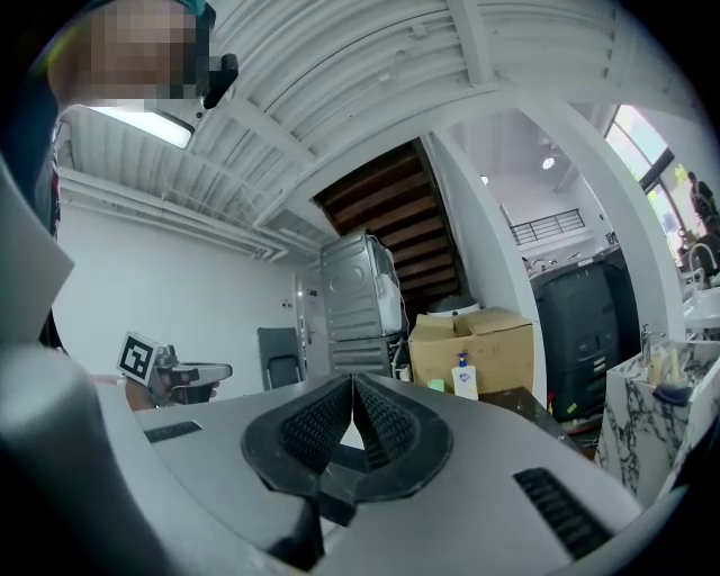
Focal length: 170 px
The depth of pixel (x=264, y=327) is 2052 millimetres.
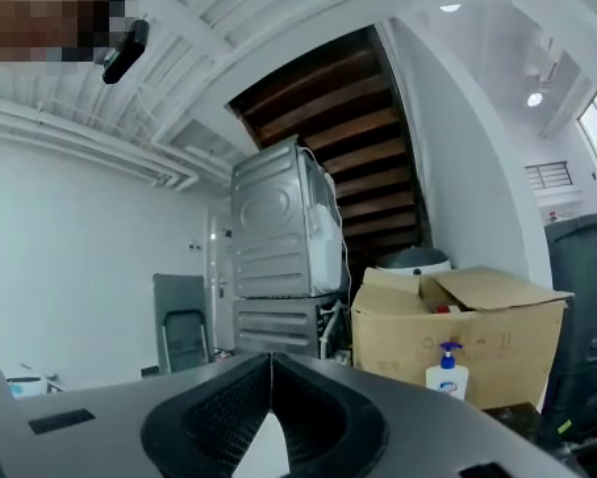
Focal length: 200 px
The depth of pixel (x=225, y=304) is 2391 millimetres.
